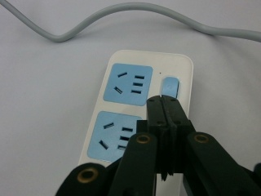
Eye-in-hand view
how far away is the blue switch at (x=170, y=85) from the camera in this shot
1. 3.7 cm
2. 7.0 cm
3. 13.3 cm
3
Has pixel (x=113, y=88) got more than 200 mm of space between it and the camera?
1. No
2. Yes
1
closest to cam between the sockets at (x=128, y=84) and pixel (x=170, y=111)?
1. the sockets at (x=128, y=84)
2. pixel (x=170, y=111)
2
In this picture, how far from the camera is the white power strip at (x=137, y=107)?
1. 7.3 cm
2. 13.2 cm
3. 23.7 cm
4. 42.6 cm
2
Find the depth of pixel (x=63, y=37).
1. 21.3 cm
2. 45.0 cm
1
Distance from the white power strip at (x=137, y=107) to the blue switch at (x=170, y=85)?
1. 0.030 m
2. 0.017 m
1
